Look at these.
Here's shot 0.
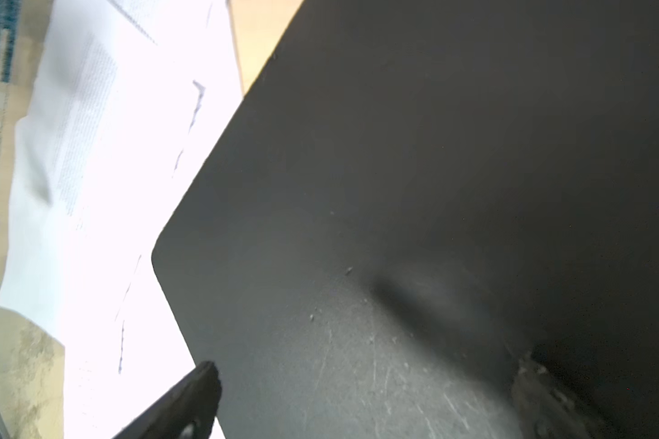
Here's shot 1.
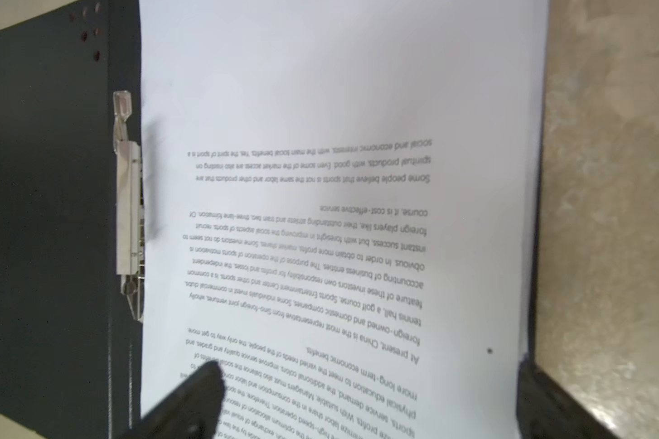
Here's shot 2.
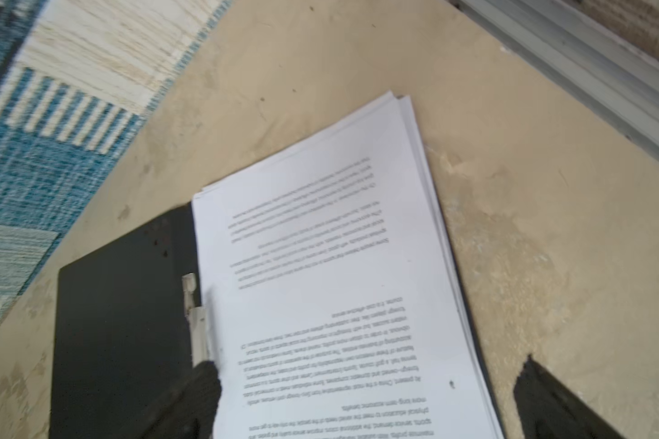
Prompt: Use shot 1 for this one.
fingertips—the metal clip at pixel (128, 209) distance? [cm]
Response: about 16.1 centimetres

